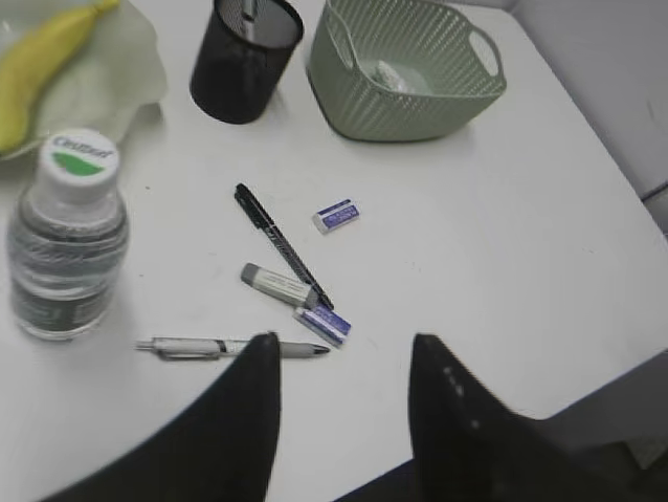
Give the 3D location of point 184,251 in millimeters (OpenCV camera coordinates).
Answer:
(-120, 0, 416)

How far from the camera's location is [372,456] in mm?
399

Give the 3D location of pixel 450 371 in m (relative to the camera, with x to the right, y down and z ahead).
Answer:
(0.022, 0.023, 0.098)

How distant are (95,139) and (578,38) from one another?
844 millimetres

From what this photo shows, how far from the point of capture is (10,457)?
306 millimetres

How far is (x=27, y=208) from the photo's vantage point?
246mm

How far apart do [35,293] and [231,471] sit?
253 mm

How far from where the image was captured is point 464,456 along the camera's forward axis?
78 millimetres

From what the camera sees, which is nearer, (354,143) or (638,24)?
(354,143)

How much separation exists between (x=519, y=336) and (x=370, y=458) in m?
0.216

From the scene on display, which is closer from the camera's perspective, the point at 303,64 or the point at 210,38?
the point at 210,38

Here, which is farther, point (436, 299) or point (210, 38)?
point (436, 299)

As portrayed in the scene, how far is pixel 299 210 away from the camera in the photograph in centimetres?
48.6

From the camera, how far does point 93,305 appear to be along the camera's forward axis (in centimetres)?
30.5

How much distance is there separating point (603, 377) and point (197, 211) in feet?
1.454

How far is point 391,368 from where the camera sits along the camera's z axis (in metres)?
0.443

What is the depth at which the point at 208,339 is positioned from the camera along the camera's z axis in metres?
0.390
